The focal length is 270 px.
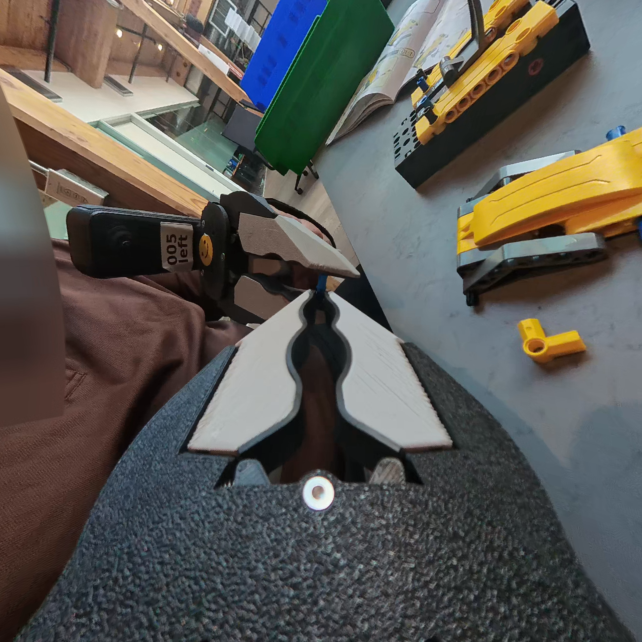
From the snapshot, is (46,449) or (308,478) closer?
(308,478)

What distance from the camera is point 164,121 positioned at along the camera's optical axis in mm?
4767

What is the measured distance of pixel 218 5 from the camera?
4639mm

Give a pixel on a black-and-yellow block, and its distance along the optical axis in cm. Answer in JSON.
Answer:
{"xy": [486, 97], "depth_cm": 15.8}

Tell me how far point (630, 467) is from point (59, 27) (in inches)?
241.33

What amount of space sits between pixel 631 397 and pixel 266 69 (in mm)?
906

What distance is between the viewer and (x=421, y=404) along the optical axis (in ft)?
0.244

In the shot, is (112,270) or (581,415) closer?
(581,415)

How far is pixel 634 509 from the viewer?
0.234ft

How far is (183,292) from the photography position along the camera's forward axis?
0.381 m

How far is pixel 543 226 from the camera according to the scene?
0.355ft

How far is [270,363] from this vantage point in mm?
88

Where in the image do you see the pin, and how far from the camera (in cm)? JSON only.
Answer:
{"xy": [321, 283], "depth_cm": 14.5}

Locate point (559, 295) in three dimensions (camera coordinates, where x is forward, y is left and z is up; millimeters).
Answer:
(105, -93, 10)

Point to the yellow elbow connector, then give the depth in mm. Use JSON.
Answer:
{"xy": [549, 343], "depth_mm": 95}

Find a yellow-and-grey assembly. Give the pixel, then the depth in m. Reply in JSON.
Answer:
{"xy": [555, 215], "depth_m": 0.104}

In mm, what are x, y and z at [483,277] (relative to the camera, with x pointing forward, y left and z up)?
(120, -72, 19)

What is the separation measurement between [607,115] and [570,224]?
6.5 centimetres

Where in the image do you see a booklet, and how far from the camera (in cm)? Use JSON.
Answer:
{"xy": [392, 69], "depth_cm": 31.1}

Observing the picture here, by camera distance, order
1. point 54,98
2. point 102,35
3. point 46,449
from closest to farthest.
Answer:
point 46,449, point 54,98, point 102,35

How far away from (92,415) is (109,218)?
163 millimetres

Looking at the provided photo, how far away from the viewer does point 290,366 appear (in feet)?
0.283
